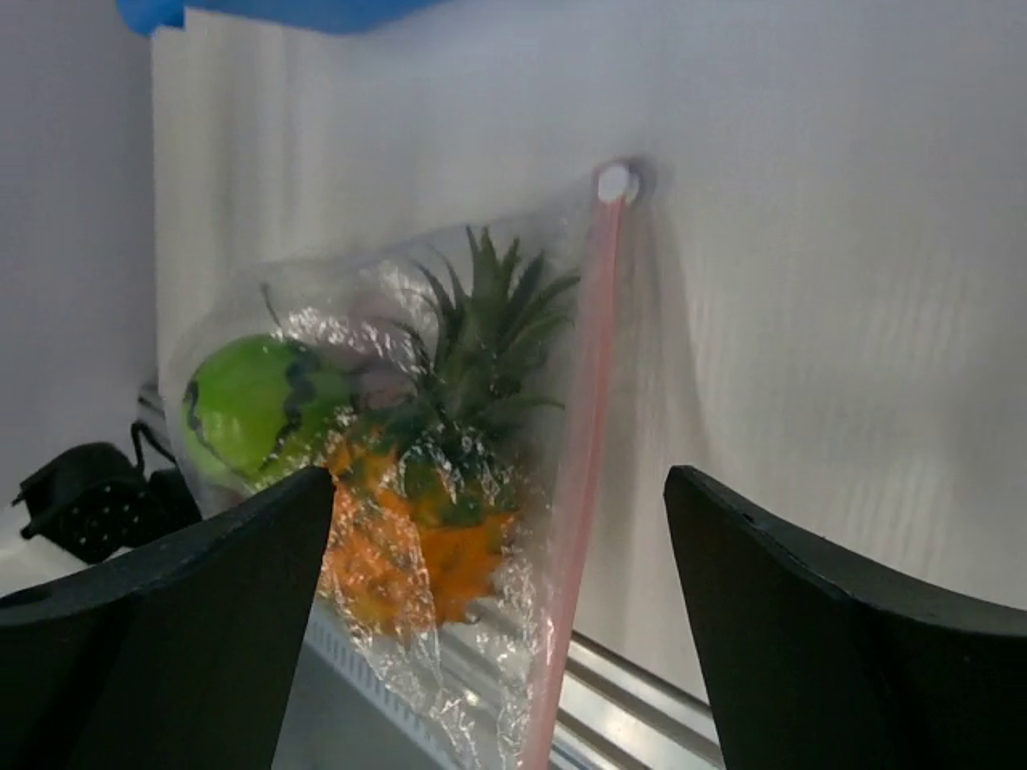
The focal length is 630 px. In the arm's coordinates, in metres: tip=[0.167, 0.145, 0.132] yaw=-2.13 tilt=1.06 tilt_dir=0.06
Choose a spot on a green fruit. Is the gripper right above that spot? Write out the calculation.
Green fruit: pixel (251, 400)
Spot straight below the gripper: (737, 427)
Gap right in the image ≈ -0.184 m
Gap up in the image ≈ 0.003 m
Image right, in the arm's axes = (cos(yaw), sin(yaw)) = (cos(-2.13), sin(-2.13)) = (-0.531, -0.848)
Image up, in the arm's axes = (-sin(yaw), cos(yaw)) = (0.848, -0.531)
Move = gap right × image right + gap up × image up = -0.184 × (-0.531, -0.848) + 0.003 × (0.848, -0.531) = (0.100, 0.154) m
Target = tip + move = (0.167, 0.145) + (0.100, 0.154) = (0.267, 0.299) m
Distance to move = √(0.100² + 0.154²) = 0.184 m
Lined up (within 0.02 m)? 0.184 ≥ 0.02, so no
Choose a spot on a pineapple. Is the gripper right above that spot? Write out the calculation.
Pineapple: pixel (424, 512)
Spot straight below the gripper: (737, 427)
Gap right in the image ≈ -0.097 m
Gap up in the image ≈ -0.039 m
Image right, in the arm's axes = (cos(yaw), sin(yaw)) = (cos(-2.13), sin(-2.13)) = (-0.531, -0.848)
Image up, in the arm's axes = (-sin(yaw), cos(yaw)) = (0.848, -0.531)
Move = gap right × image right + gap up × image up = -0.097 × (-0.531, -0.848) + (-0.039) × (0.848, -0.531) = (0.018, 0.103) m
Target = tip + move = (0.167, 0.145) + (0.018, 0.103) = (0.185, 0.248) m
Distance to move = √(0.018² + 0.103²) = 0.105 m
Lined up (within 0.02 m)? 0.105 ≥ 0.02, so no
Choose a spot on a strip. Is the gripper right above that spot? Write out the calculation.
Strip: pixel (584, 417)
Spot straight below the gripper: (737, 427)
Gap right in the image ≈ -0.071 m
Gap up in the image ≈ -0.003 m
Image right, in the arm's axes = (cos(yaw), sin(yaw)) = (cos(-2.13), sin(-2.13)) = (-0.531, -0.848)
Image up, in the arm's axes = (-sin(yaw), cos(yaw)) = (0.848, -0.531)
Move = gap right × image right + gap up × image up = -0.071 × (-0.531, -0.848) + (-0.003) × (0.848, -0.531) = (0.035, 0.062) m
Target = tip + move = (0.167, 0.145) + (0.035, 0.062) = (0.202, 0.207) m
Distance to move = √(0.035² + 0.062²) = 0.071 m
Lined up (within 0.02 m)? 0.071 ≥ 0.02, so no
